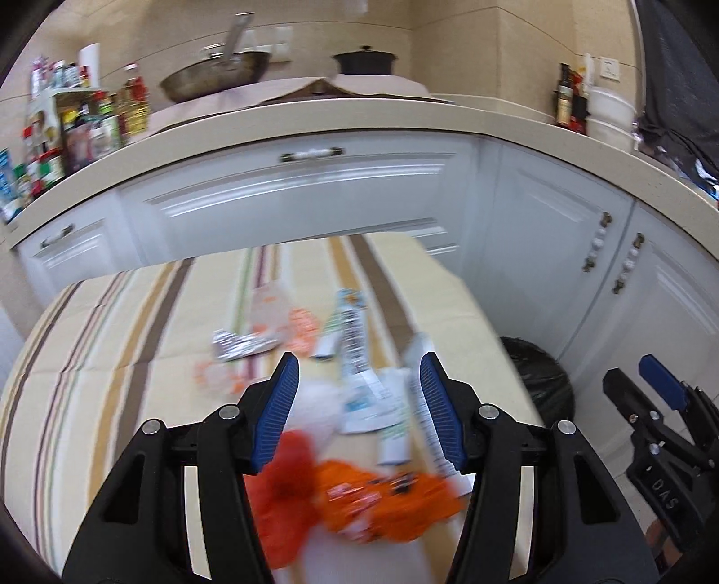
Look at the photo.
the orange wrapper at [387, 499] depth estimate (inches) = 4.6
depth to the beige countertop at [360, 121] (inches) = 17.2
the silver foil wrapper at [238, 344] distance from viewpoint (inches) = 9.4
